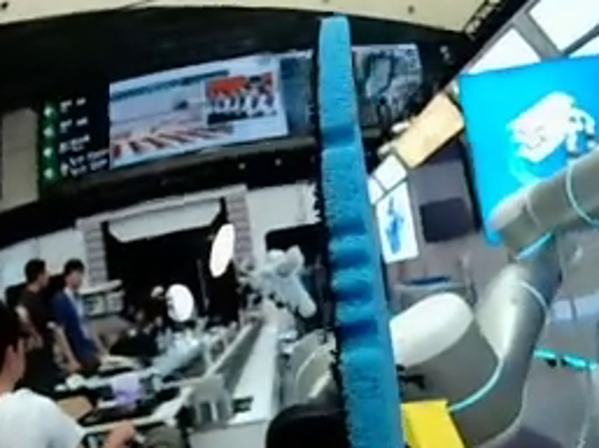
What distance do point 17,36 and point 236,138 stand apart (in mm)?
3590

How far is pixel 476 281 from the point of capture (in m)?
5.668

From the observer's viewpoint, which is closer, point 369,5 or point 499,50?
point 499,50

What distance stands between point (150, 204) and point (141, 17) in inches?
105.25

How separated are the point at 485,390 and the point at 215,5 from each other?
631.4cm

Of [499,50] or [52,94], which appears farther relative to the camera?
[52,94]

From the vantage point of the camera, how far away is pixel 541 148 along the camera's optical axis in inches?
62.16

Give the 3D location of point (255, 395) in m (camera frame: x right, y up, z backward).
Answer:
(-0.318, -1.108, -3.107)

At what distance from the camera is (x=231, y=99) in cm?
704.2

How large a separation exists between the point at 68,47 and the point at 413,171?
17.220ft

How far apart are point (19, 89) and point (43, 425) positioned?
22.616ft

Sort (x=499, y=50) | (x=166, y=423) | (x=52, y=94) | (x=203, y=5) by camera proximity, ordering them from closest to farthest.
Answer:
(x=166, y=423) < (x=499, y=50) < (x=203, y=5) < (x=52, y=94)

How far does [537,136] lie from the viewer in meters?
1.587

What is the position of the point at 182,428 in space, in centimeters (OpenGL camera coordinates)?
(-64.4, -102.3, -236.9)

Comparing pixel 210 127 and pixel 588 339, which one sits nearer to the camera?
pixel 588 339

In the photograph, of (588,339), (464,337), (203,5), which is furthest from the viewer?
(203,5)

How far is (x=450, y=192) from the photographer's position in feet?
20.119

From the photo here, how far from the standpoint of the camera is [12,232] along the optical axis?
6.834m

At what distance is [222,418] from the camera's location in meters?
2.569

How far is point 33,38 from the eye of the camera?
565.8 centimetres

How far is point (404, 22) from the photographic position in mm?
6328

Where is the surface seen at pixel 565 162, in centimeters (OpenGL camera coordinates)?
(91.0, 24.4, -154.0)

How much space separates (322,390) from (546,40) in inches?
160.28
